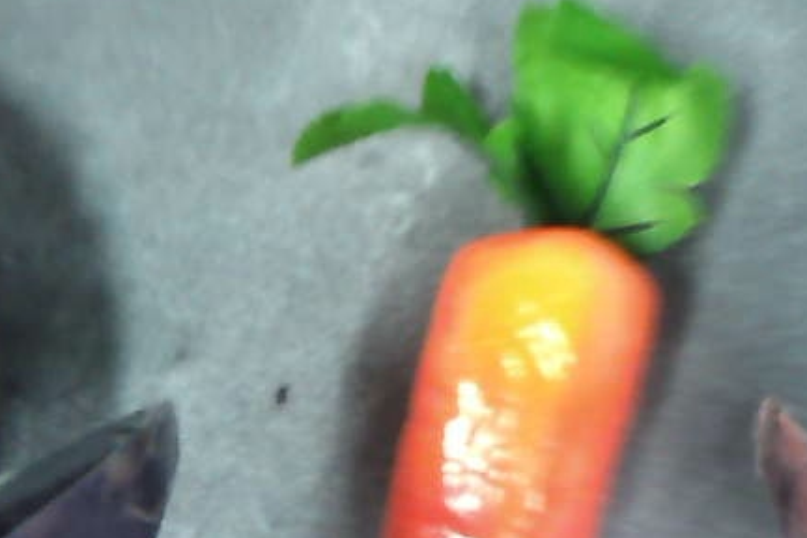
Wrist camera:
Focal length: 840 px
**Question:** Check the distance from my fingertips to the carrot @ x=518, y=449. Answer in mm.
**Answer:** 8 millimetres.

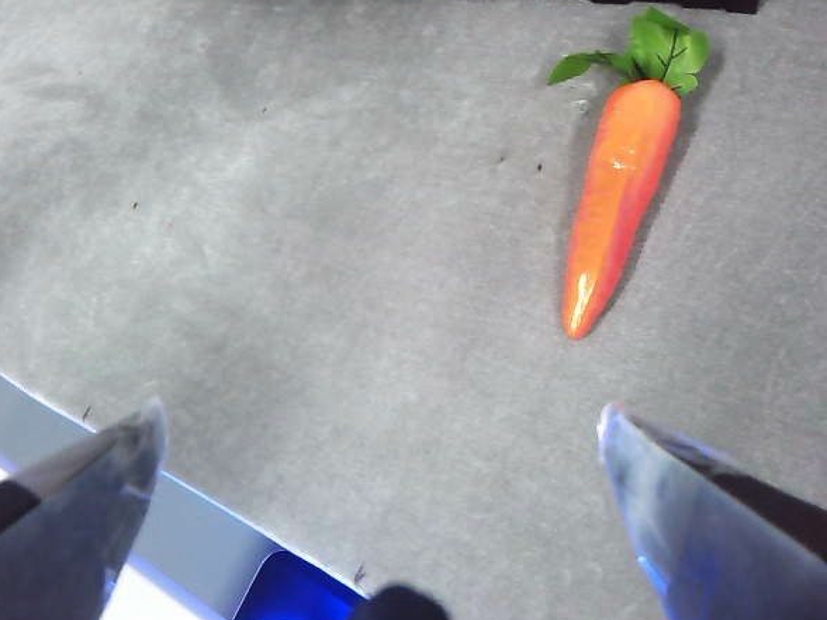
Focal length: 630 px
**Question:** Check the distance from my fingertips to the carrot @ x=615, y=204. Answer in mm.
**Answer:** 231 millimetres.

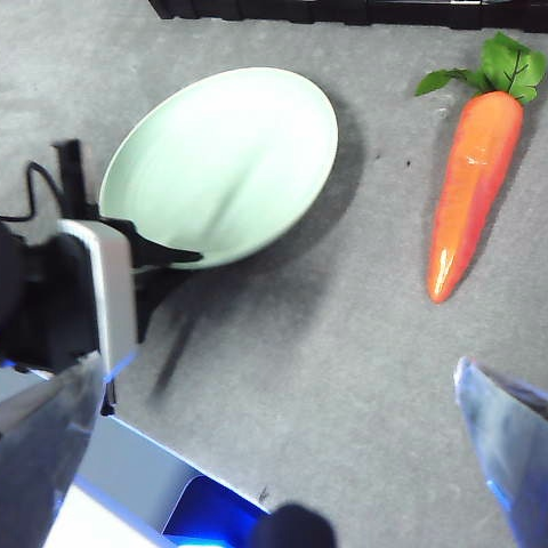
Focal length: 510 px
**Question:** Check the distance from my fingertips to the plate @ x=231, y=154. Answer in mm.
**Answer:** 327 millimetres.

